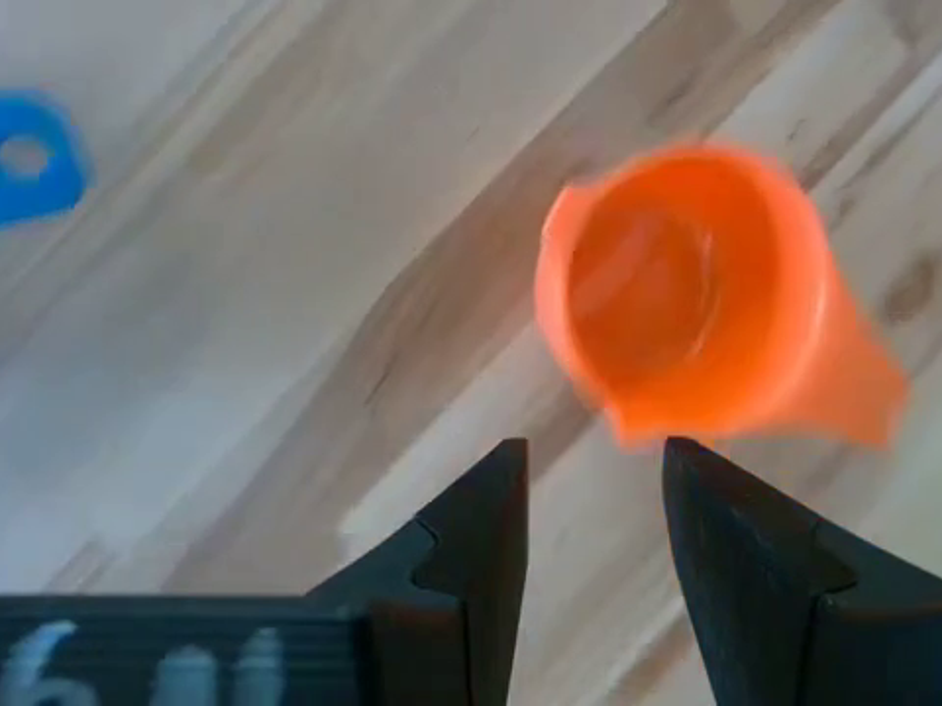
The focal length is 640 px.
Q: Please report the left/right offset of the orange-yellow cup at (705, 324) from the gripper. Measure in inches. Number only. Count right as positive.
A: 1.9
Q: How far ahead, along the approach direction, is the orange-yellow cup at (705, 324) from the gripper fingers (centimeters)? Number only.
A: 12.9
